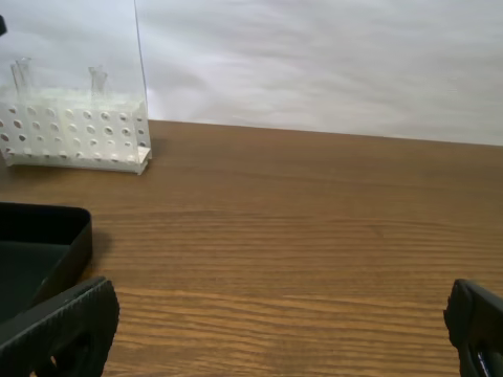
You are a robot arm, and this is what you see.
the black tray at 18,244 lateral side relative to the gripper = left
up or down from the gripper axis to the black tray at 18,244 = down
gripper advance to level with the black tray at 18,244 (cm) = 19.2
